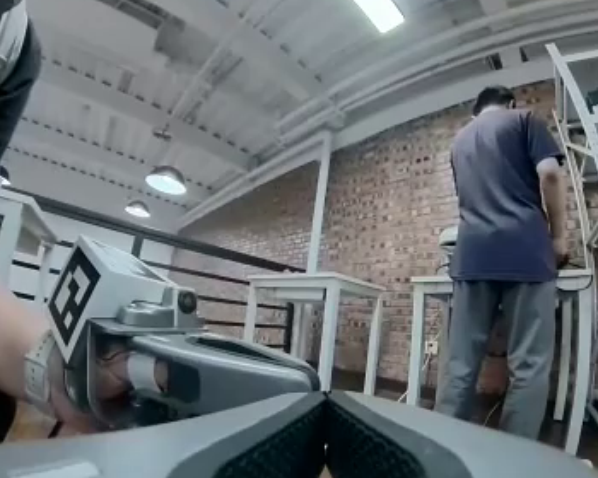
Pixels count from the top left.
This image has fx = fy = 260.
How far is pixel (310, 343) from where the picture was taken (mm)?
2218 mm
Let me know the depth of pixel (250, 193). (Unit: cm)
385.4 cm
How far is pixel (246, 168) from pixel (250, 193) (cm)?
37.6 cm
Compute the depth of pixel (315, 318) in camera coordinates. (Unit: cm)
226.8 cm
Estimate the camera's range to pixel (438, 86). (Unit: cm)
193.7 cm
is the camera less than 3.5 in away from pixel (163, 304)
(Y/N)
N
